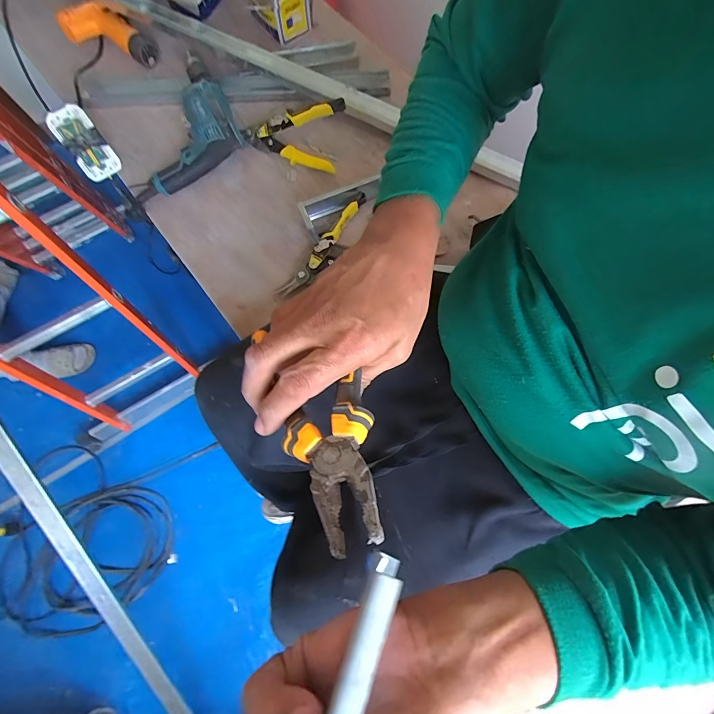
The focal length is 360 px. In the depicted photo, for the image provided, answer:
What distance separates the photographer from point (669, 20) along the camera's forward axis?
157 millimetres

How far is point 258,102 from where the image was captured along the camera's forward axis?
707 mm

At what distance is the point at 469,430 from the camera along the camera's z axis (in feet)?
1.26

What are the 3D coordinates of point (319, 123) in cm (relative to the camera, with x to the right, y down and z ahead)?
(-7.1, -43.9, 67.0)

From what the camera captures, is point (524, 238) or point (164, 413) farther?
point (164, 413)

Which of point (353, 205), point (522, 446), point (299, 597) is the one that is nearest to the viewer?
point (522, 446)

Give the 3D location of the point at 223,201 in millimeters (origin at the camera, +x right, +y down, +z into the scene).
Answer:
(-247, -288, 658)

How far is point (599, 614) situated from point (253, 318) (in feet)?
1.83

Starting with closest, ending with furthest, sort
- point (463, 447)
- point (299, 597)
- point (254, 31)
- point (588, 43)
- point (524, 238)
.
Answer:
point (588, 43) < point (524, 238) < point (463, 447) < point (299, 597) < point (254, 31)

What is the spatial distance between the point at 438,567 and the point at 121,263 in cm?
154.4

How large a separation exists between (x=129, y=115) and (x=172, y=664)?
1.40 m

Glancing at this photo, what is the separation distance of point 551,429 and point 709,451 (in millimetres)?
99

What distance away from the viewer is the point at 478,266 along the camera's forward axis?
34.2cm

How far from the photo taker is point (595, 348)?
24.0cm

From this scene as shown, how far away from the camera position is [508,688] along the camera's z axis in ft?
0.57

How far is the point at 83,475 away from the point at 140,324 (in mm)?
588

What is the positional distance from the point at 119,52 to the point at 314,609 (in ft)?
3.69

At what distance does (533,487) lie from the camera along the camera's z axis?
1.218 ft

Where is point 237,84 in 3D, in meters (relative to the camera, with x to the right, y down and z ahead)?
(-0.238, -0.544, 0.710)

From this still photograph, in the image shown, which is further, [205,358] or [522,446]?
[205,358]

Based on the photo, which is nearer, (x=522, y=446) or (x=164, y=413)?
(x=522, y=446)

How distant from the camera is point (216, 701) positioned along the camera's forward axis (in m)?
0.97

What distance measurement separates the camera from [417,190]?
27.9cm
